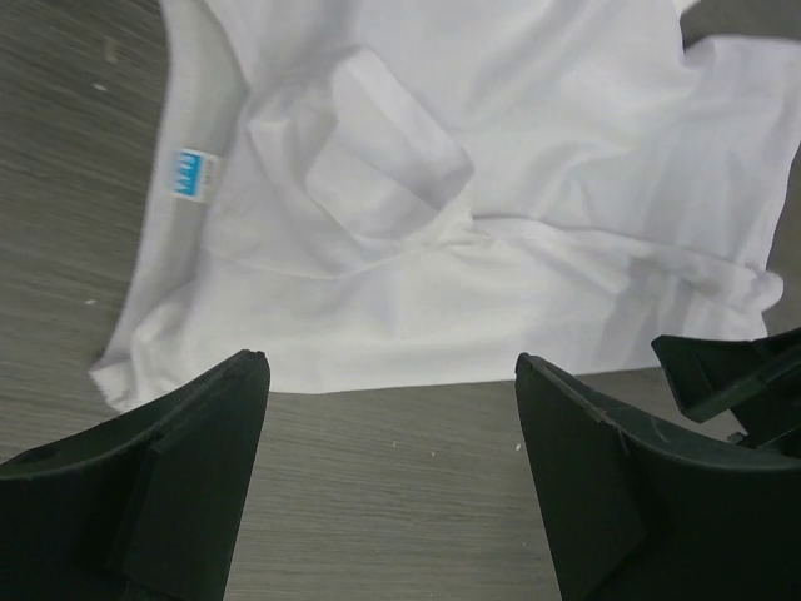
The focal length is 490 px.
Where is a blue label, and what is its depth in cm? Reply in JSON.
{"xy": [190, 162], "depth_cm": 24.8}
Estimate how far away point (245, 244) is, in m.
0.26
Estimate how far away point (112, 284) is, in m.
0.24
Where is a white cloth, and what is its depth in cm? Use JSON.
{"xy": [466, 184], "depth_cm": 29.2}
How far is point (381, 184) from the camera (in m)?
0.29
